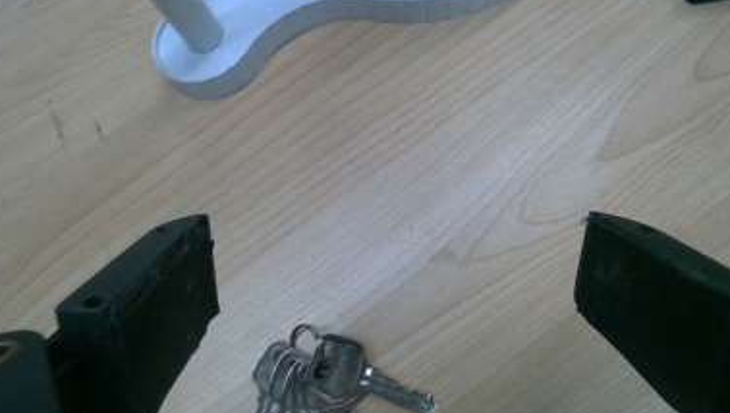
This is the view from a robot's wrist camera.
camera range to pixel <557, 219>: 17 centimeters
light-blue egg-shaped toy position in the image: Not in the image
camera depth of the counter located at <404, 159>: 19 centimeters
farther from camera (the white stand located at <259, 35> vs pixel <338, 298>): The white stand located at <259, 35>
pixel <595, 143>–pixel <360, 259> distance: 11 centimeters
